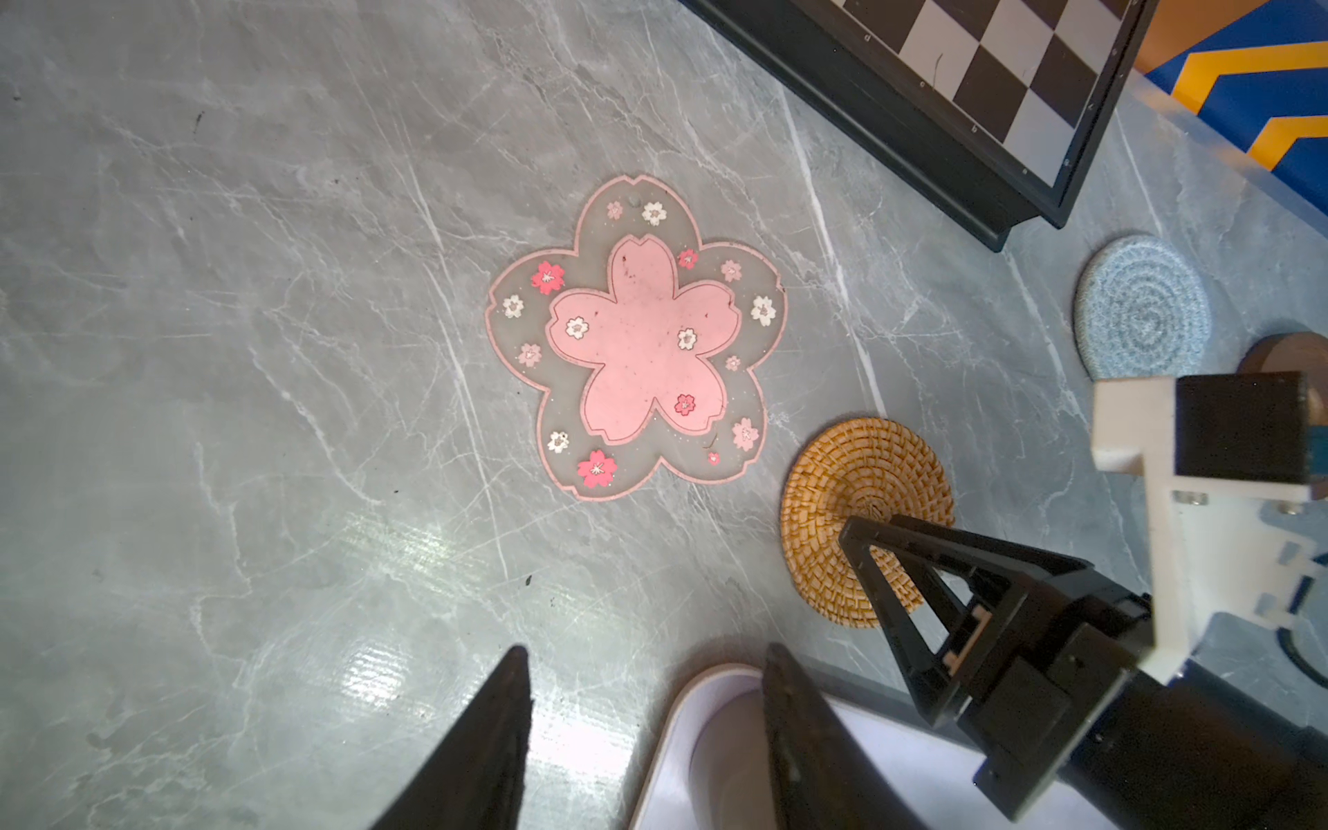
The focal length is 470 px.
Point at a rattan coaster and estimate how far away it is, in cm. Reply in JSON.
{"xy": [869, 471], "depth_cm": 25.9}
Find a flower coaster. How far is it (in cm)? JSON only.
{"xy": [638, 324], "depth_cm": 23.8}
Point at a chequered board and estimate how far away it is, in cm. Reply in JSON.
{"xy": [1012, 59], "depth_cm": 24.5}
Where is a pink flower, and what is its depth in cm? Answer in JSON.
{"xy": [597, 471], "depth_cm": 23.0}
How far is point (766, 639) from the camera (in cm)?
24.8
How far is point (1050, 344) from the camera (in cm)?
29.2
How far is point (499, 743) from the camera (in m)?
0.073
